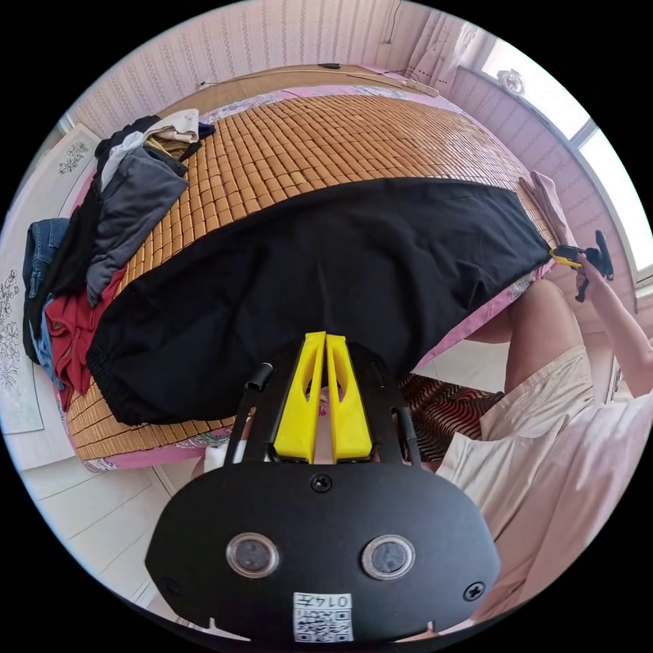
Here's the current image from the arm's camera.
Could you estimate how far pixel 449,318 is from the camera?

11.2 inches

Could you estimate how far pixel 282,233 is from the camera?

10.6 inches

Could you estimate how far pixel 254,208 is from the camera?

11.5 inches

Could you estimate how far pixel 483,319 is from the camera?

12.9 inches

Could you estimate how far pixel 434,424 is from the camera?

16.4 inches

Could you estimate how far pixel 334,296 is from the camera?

10.4 inches

